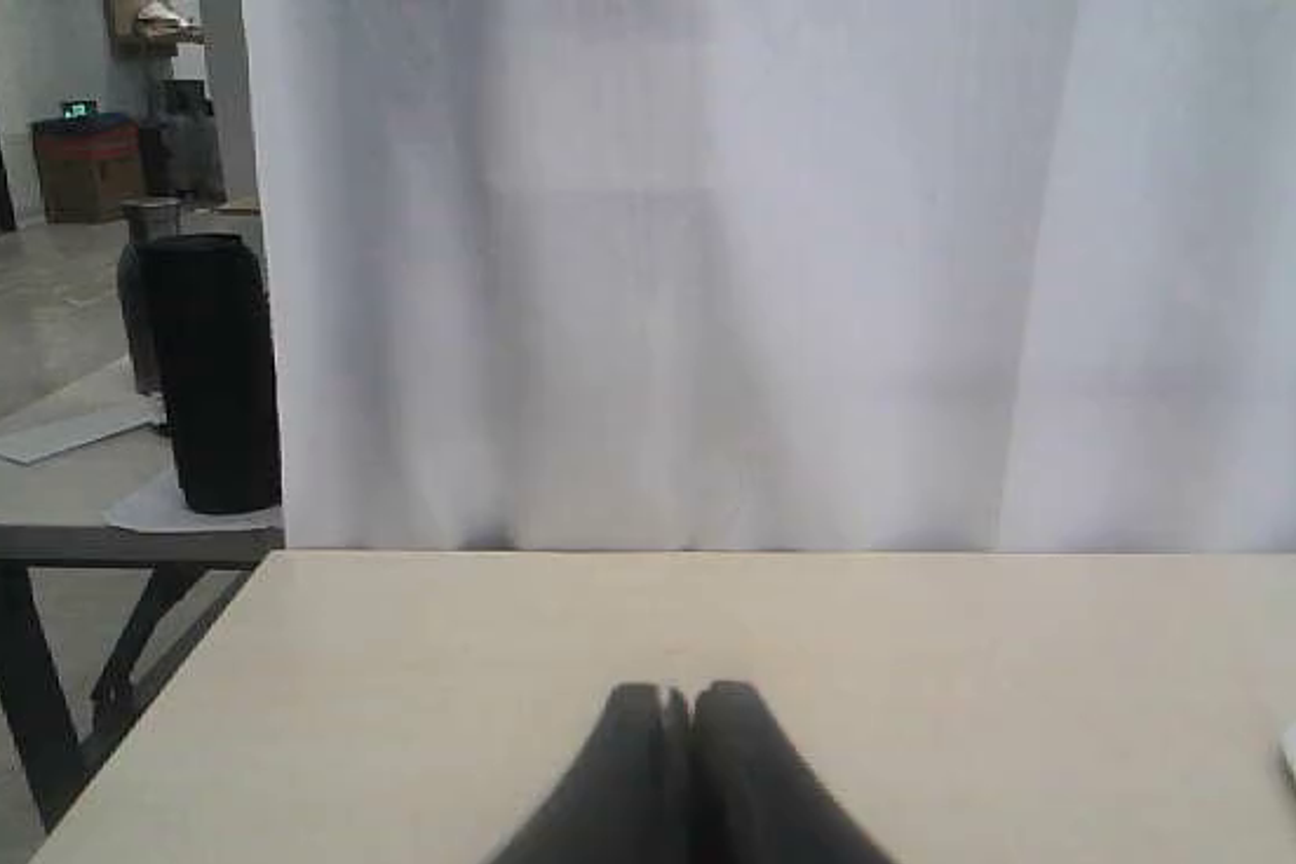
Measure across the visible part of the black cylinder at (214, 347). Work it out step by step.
Actual size ≈ 17.5 cm
Opposite edges: (194, 235), (243, 510)
Size in the image = √((243 − 194)² + (510 − 235)²) = 279 px
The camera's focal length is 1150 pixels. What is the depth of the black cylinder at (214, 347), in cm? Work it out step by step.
Depth = focal length × actual size ÷ size in the image = 1150 × 17.5 ÷ 279 = 72.1 cm
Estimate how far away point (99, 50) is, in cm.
436.7
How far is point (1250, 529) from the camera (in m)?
0.717
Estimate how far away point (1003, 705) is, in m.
0.558
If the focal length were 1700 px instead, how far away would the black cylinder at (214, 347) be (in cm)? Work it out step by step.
Depth = focal length × actual size ÷ size in the image = 1700 × 17.5 ÷ 279 = 106.6 cm
